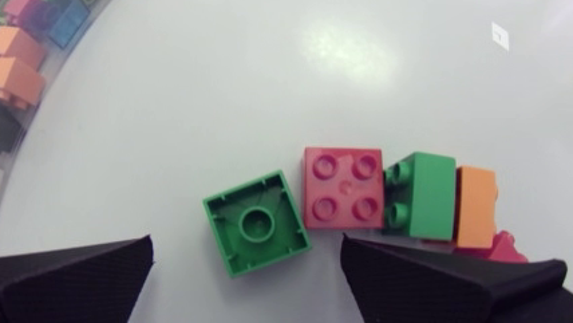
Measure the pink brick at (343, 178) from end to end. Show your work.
Actual span: about 3.0 cm
Opposite edges: (343, 148), (343, 228)
Span in the image = 228 - 148 = 80 px
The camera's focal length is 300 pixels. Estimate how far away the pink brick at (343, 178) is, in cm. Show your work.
Depth = focal length * actual span / span in the image = 300 * 3.0 / 80 = 11.2 cm
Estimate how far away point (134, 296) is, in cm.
9.1
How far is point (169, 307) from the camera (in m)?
0.13
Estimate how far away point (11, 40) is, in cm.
11.1
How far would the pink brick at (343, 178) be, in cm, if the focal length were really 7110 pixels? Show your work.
Depth = focal length * actual span / span in the image = 7110 * 3.0 / 80 = 266.6 cm
